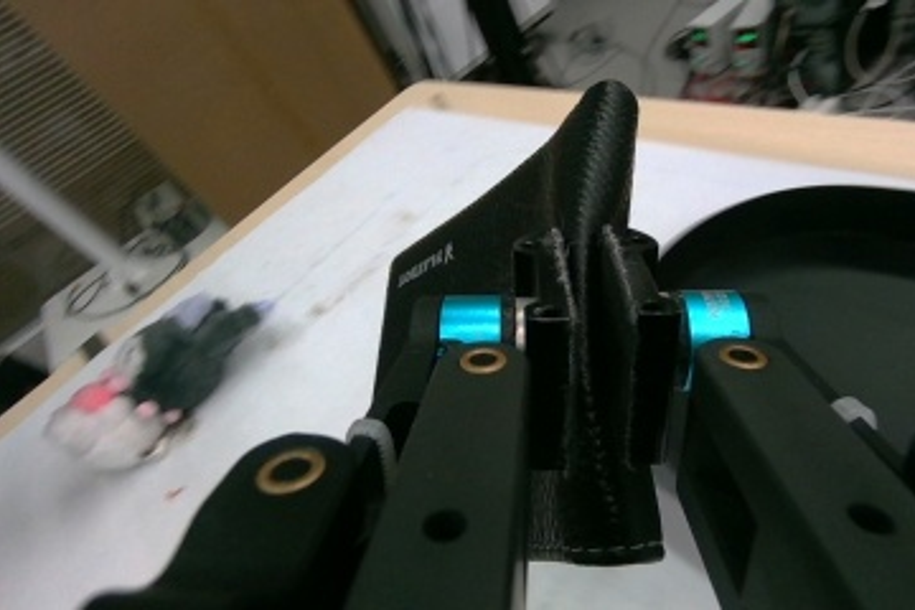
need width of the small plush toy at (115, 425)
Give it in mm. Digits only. 57
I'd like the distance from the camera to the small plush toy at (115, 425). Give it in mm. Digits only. 326
